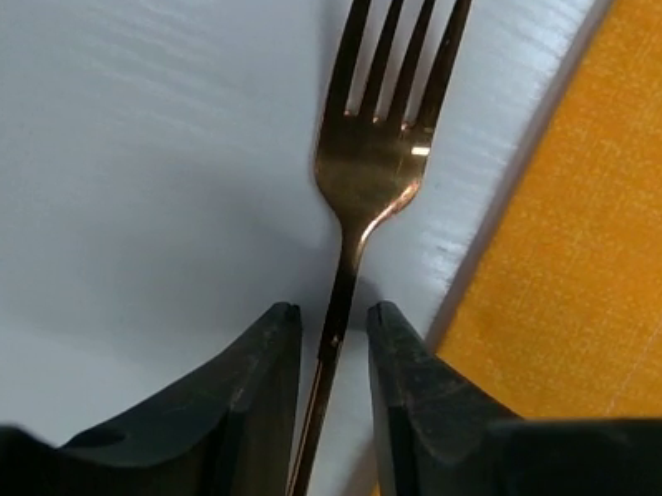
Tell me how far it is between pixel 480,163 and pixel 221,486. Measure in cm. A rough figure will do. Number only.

9

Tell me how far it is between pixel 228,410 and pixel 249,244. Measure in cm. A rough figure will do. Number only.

6

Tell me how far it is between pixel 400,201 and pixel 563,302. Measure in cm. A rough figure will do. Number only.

4

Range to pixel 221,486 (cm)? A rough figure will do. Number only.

7

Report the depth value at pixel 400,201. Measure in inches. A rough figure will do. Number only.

5

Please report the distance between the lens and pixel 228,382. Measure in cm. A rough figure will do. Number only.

10

